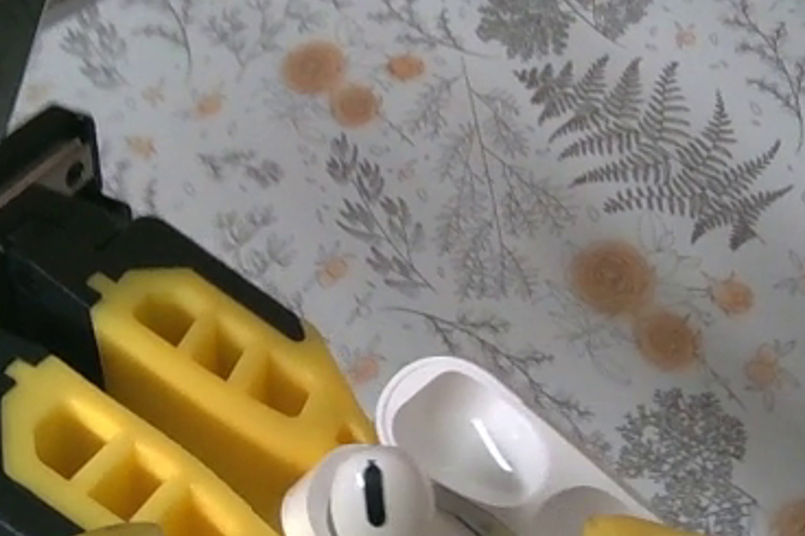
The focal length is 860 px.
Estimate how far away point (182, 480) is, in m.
0.133
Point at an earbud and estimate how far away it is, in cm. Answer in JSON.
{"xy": [383, 495], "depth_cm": 12.4}
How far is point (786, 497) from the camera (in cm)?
36.5
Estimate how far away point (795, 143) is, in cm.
44.6
